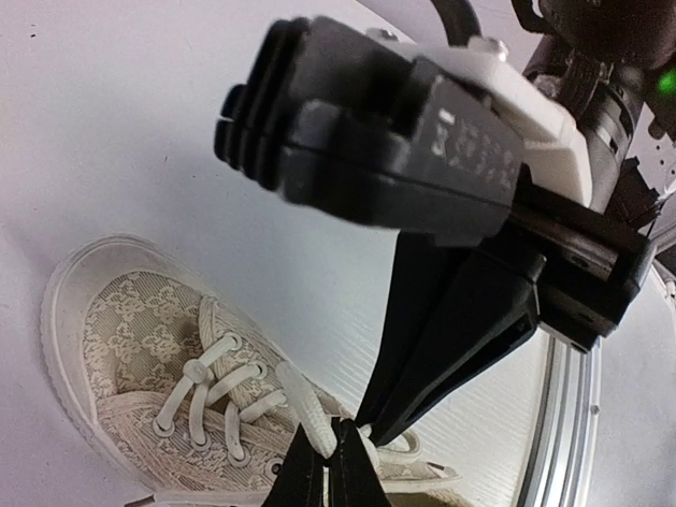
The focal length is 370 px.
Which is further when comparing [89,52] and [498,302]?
[89,52]

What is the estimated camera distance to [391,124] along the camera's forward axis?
4.2 cm

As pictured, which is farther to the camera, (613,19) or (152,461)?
(152,461)

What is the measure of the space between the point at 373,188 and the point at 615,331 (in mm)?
547

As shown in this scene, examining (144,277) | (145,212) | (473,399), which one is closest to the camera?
(144,277)

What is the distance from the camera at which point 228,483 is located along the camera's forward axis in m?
0.11

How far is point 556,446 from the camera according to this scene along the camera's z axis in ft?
0.86

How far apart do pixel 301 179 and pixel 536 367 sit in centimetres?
35.2

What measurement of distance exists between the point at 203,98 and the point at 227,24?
0.14 m

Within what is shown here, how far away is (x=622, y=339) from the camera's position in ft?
1.36

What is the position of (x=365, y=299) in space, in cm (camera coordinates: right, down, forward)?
(1.9, 3.2, 25.3)

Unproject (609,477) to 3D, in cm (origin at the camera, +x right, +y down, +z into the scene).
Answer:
(30.7, 25.4, 28.0)

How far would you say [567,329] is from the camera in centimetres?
11.6

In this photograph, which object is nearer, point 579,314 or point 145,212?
point 579,314

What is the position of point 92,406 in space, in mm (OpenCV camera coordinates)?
(-94, 60, 111)

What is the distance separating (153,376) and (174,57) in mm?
275

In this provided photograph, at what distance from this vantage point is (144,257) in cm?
14.5

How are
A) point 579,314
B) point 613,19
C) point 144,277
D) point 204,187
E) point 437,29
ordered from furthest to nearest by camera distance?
point 437,29
point 204,187
point 144,277
point 579,314
point 613,19

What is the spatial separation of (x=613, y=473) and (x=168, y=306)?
1.554ft

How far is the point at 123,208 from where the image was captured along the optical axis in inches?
7.80

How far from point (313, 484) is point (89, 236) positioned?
0.627 feet

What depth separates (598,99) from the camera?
0.10 m

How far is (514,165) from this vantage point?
62 millimetres
